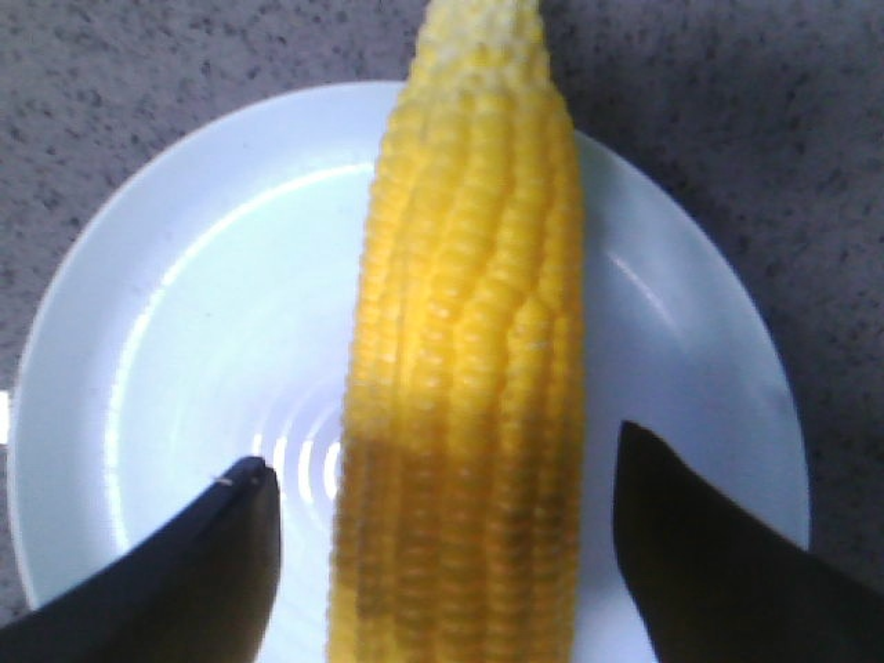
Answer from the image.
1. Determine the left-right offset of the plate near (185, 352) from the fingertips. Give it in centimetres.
Left by 6.9 centimetres
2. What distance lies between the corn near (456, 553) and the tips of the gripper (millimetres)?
10 millimetres
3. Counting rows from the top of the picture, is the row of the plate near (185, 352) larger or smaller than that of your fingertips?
Smaller
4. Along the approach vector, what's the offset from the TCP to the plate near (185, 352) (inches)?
2.6 inches
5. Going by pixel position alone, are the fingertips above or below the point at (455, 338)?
Below
